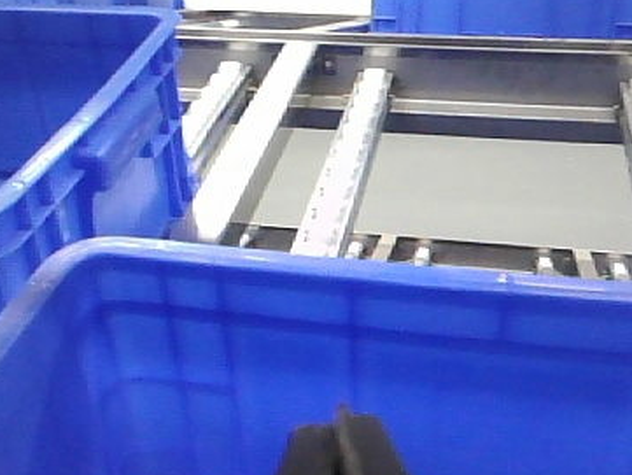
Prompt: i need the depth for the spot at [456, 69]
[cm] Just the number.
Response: 104.1

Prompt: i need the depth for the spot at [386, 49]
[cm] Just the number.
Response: 104.4

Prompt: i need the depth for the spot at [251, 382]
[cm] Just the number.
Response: 44.4

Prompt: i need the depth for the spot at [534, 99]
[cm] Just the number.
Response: 104.1

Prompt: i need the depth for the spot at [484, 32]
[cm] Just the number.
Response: 140.6

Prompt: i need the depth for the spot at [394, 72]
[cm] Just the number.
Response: 105.5

